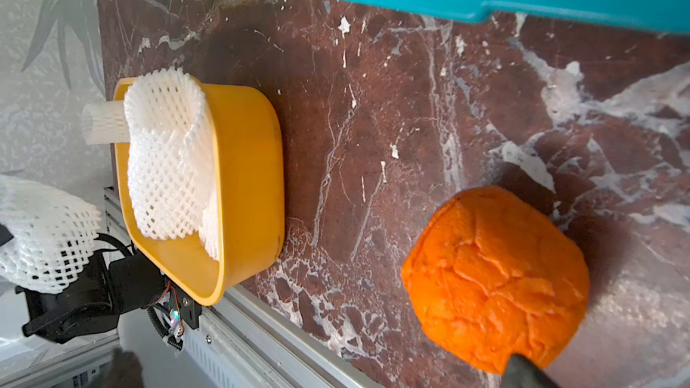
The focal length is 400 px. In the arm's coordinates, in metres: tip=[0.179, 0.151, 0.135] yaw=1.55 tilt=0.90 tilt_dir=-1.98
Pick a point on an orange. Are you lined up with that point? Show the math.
Orange: at (495, 275)
Where the gripper would land if lowered vertically: (483, 267)
Error right in the picture ≈ 0.004 m
Error up in the picture ≈ -0.001 m
Picture right, in the arm's axes = (cos(yaw), sin(yaw)) = (cos(1.55), sin(1.55)) = (0.021, 1.000)
Picture up, in the arm's axes = (-sin(yaw), cos(yaw)) = (-1.000, 0.021)
Move = error right × picture right + error up × picture up = 0.004 × (0.021, 1.000) + (-0.001) × (-1.000, 0.021) = (0.001, 0.004) m
Target = tip + move = (0.179, 0.151) + (0.001, 0.004) = (0.180, 0.155) m
Distance to move = √(0.001² + 0.004²) = 0.004 m
Lined up (within 0.02 m)? 0.004 < 0.02, so yes
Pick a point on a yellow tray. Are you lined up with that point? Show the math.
Yellow tray: at (244, 120)
Where the gripper would land if lowered vertically: (483, 267)
Error right in the picture ≈ -0.186 m
Error up in the picture ≈ 0.032 m
Picture right, in the arm's axes = (cos(yaw), sin(yaw)) = (cos(1.55), sin(1.55)) = (0.021, 1.000)
Picture up, in the arm's axes = (-sin(yaw), cos(yaw)) = (-1.000, 0.021)
Move = error right × picture right + error up × picture up = -0.186 × (0.021, 1.000) + 0.032 × (-1.000, 0.021) = (-0.036, -0.185) m
Target = tip + move = (0.179, 0.151) + (-0.036, -0.185) = (0.143, -0.034) m
Distance to move = √((-0.036)² + (-0.185)²) = 0.188 m
Lined up (within 0.02 m)? 0.188 ≥ 0.02, so no
